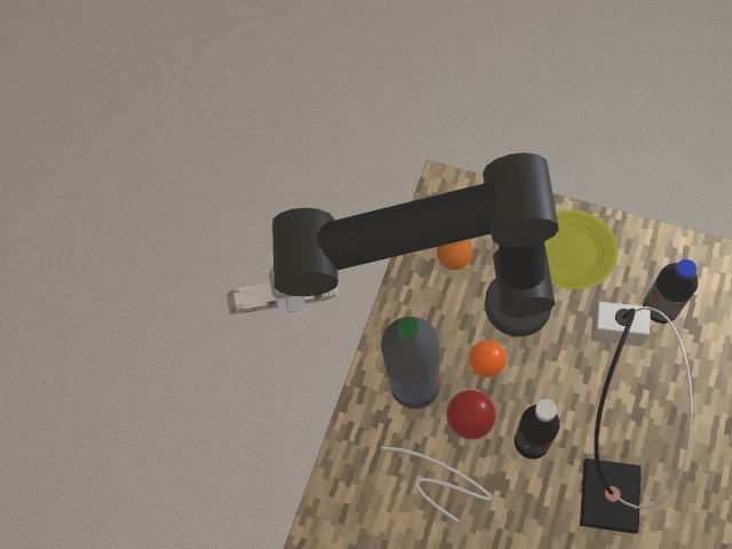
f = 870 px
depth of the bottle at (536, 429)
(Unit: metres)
That's 1.31 m.
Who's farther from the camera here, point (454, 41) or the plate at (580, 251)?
Point (454, 41) is further.
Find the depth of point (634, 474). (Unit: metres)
The camera is 1.41 m from point (634, 474).
